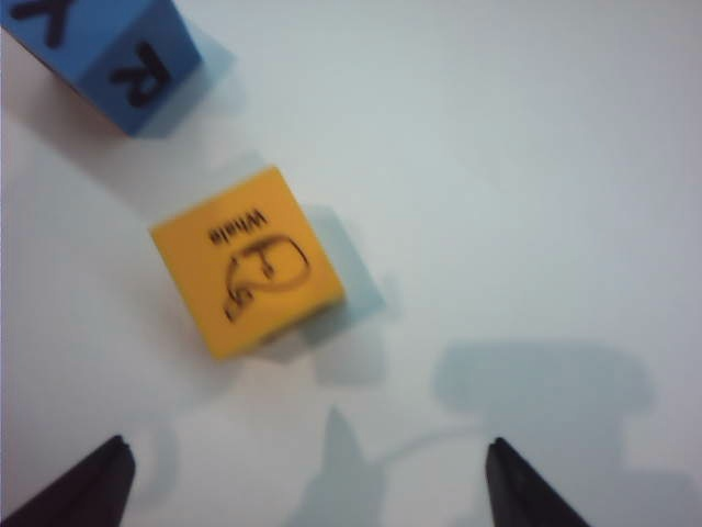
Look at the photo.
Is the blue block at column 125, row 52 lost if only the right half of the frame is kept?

Yes

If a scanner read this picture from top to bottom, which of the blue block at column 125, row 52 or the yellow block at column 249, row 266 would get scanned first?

The blue block

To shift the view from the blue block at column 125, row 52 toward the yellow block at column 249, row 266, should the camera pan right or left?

Right

